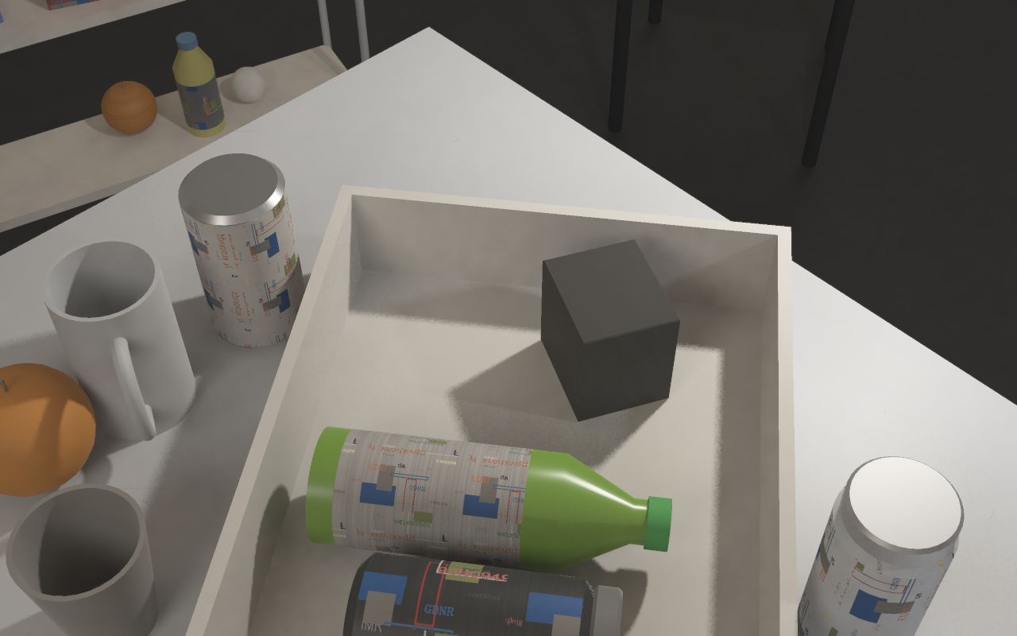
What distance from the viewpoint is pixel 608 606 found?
0.621 m

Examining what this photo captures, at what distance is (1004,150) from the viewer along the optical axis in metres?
2.374

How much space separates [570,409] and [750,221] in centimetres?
152.5

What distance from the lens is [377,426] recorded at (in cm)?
78.4

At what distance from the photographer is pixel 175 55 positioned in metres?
2.590

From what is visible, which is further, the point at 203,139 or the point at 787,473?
the point at 203,139

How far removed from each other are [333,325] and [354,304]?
0.047 meters

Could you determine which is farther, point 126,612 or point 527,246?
point 527,246

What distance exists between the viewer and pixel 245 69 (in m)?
1.959

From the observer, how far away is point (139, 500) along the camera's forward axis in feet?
2.462

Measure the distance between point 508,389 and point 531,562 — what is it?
15.2 cm

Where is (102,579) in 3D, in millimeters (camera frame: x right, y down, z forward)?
(-234, 151, 707)

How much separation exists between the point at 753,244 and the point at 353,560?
12.86 inches

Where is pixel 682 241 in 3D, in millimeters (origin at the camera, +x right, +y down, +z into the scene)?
(115, -51, 812)

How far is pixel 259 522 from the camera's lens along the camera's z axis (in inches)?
26.99

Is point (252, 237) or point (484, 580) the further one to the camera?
point (252, 237)

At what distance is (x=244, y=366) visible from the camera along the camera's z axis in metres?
0.821
